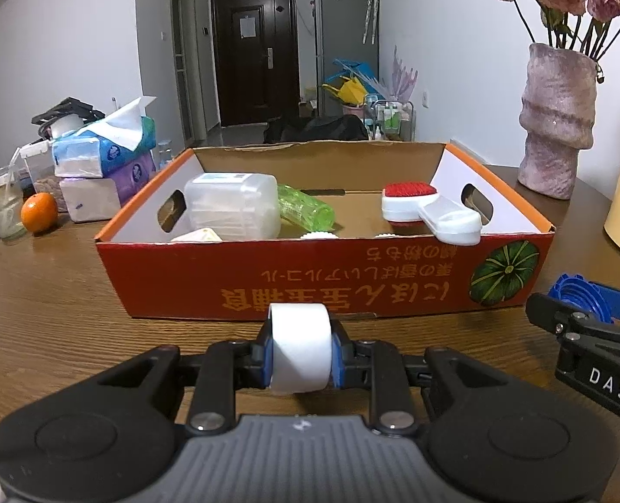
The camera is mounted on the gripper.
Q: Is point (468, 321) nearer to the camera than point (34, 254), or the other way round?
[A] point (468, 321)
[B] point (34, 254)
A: A
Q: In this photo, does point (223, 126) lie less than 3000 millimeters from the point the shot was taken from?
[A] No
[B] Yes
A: A
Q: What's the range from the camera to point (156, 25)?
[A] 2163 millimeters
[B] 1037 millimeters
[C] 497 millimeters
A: A
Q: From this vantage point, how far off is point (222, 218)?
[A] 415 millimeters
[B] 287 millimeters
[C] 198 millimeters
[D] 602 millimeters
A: B
